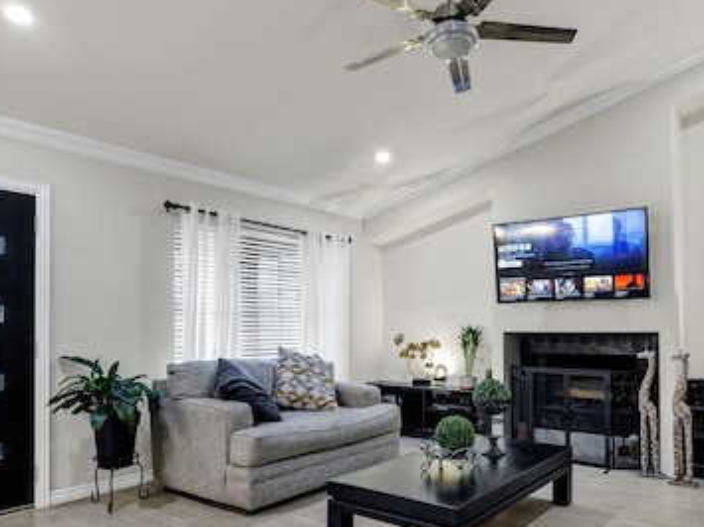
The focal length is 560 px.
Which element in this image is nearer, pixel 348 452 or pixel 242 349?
pixel 348 452

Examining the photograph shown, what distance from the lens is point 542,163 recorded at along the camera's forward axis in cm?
506

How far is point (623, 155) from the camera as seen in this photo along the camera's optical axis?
4.58m

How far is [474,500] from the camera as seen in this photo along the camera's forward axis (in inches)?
94.6

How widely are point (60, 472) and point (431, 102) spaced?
363 centimetres

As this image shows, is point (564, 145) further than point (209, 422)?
Yes

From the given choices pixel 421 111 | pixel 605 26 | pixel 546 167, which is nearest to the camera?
pixel 605 26

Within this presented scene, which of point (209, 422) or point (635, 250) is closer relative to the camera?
point (209, 422)

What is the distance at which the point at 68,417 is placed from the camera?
12.6 feet

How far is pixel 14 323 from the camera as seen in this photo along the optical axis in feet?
12.2

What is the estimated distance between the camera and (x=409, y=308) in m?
6.24

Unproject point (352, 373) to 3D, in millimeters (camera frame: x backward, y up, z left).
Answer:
(-5942, -1202, -16)

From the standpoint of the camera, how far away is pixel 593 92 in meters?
4.55

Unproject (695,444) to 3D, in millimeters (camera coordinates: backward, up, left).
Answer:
(-4009, -1394, -2638)

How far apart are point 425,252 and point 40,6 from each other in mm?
4187

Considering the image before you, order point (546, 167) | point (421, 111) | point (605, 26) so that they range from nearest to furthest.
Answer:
point (605, 26)
point (421, 111)
point (546, 167)

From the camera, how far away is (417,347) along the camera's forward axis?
19.3 feet

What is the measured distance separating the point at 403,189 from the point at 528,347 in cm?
207

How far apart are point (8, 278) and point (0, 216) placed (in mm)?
389

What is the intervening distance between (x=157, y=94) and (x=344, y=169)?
1895 mm

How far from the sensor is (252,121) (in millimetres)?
4130

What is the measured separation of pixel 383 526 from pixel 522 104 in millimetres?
3265

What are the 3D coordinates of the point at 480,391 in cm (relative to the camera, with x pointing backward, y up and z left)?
(-327, -78, -78)
